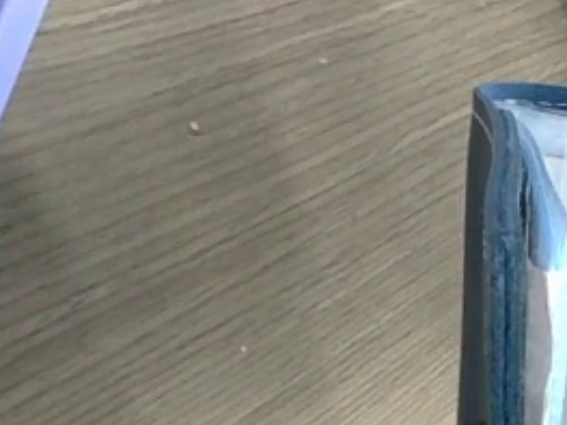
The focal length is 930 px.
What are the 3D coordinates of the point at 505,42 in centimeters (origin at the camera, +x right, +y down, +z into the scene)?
(7.2, -5.6, 30.3)

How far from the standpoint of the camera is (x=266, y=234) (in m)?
0.24

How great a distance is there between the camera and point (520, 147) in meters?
0.12

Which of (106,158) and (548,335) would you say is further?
(106,158)

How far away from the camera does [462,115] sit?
0.944 feet

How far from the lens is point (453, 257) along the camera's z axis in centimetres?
28.2

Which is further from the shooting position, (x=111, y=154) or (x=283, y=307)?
(x=283, y=307)

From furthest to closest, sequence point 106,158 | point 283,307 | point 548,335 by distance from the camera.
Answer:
point 283,307, point 106,158, point 548,335

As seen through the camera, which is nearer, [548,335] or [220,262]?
[548,335]

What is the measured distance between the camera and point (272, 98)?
244 mm

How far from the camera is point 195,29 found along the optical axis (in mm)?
232

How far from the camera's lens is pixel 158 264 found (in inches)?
8.69

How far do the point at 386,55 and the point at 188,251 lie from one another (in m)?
0.09

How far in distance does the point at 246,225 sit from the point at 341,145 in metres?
0.04

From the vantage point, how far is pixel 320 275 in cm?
24.9

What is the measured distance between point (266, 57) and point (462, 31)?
7.6cm

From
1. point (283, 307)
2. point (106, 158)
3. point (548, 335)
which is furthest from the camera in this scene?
point (283, 307)

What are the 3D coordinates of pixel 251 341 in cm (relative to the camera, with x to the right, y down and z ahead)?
(-0.7, 3.2, 23.4)

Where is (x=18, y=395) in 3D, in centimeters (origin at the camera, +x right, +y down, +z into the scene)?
(-5.1, 3.7, 19.9)

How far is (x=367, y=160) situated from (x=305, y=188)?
0.02 meters

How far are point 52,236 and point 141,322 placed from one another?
2.6cm

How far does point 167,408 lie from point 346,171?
8.0cm

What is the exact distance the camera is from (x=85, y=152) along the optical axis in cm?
21.2
